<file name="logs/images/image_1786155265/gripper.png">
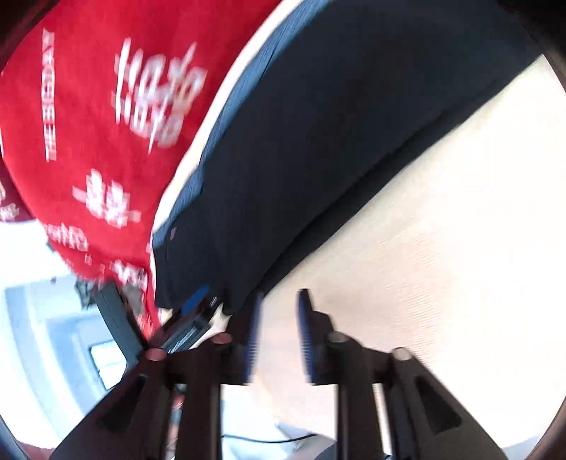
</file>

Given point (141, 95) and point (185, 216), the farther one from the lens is point (185, 216).
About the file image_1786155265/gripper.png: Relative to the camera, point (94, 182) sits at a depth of 13.8 inches.
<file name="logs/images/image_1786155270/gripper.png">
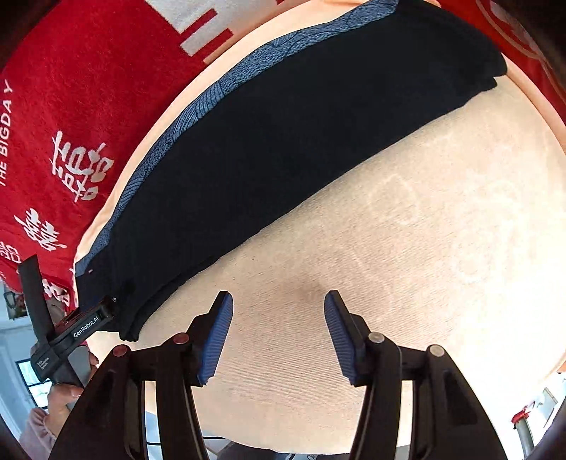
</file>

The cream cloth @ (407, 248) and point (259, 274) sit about 4.3 inches from each other.
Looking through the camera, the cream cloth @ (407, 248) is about 4.7 inches away.
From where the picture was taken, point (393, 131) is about 4.8 inches away.
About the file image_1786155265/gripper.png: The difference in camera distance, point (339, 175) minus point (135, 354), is -2.3 inches.
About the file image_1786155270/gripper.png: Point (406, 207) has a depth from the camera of 4.7 inches.
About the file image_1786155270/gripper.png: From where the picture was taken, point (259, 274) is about 6.6 inches away.
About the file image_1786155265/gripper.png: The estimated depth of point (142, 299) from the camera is 47.5 inches.
